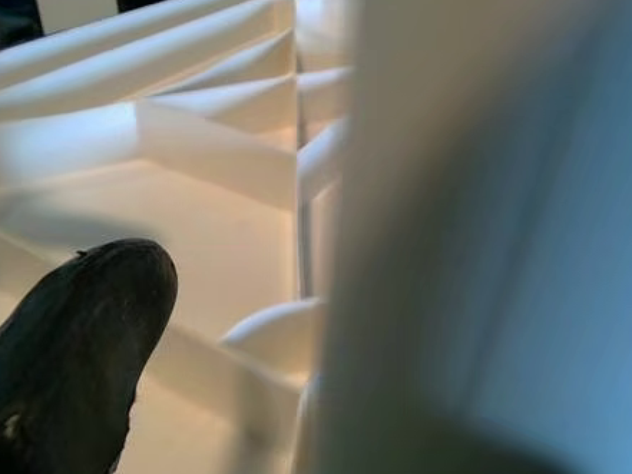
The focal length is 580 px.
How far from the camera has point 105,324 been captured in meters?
0.076

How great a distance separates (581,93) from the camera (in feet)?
0.266

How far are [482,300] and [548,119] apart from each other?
28 mm

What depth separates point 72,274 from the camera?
8.0 cm

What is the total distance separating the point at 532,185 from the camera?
85 millimetres

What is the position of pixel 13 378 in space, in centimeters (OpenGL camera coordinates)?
(-3.3, -1.5, -6.2)

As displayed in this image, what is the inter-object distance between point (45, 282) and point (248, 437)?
82mm

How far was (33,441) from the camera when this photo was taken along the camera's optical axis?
6.0 centimetres

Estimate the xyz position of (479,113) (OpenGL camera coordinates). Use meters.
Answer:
(0.025, 0.019, -0.089)

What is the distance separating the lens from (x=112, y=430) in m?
0.073

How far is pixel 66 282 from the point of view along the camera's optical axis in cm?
7.8

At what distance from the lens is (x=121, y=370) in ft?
0.251

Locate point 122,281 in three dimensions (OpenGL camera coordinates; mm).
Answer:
(-28, -6, -84)

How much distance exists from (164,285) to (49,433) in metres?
0.038

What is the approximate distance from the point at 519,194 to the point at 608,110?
1.6cm

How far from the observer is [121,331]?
79 mm

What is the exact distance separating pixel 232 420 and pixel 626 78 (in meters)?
0.114
